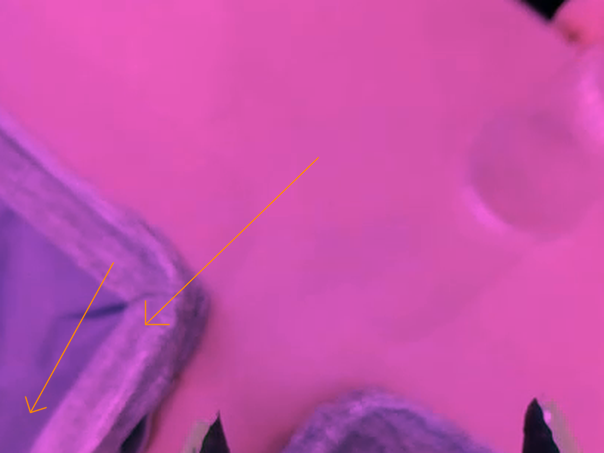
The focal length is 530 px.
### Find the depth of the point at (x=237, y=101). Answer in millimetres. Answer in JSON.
{"estimate_mm": 314}

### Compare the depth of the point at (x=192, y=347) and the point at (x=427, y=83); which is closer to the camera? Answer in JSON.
{"estimate": "point at (x=192, y=347)"}

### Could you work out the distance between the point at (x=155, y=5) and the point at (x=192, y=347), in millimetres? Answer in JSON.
{"estimate_mm": 220}

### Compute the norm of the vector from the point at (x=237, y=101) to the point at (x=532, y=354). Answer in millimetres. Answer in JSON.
{"estimate_mm": 229}

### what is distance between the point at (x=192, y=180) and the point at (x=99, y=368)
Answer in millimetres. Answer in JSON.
{"estimate_mm": 114}

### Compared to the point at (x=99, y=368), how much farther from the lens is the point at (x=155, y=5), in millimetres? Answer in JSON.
{"estimate_mm": 64}

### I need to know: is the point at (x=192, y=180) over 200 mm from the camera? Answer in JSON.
{"estimate": true}

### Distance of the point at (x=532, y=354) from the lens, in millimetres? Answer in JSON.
{"estimate_mm": 287}

